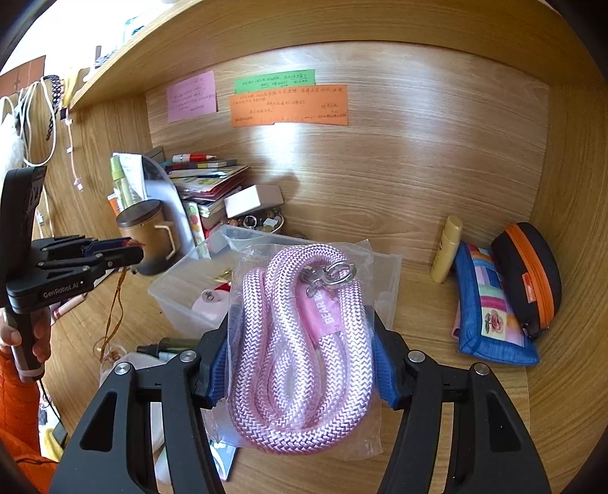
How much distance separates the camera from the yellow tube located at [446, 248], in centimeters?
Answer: Around 29.1 cm.
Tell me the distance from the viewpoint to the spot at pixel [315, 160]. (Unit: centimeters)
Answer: Around 35.6 cm.
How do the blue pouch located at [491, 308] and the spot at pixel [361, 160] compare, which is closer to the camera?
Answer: The blue pouch located at [491, 308].
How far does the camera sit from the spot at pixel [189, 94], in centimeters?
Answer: Around 35.8 cm.
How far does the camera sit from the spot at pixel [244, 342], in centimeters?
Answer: Around 9.0 cm.
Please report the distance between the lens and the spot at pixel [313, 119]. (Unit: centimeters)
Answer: Around 31.8 cm.
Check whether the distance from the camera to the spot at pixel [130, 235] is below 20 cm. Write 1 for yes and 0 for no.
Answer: 0
